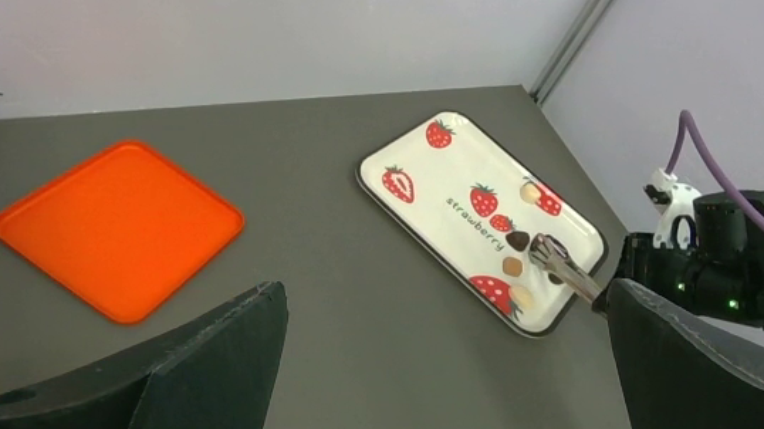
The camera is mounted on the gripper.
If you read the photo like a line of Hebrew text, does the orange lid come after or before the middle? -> after
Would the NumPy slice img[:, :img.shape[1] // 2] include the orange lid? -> yes
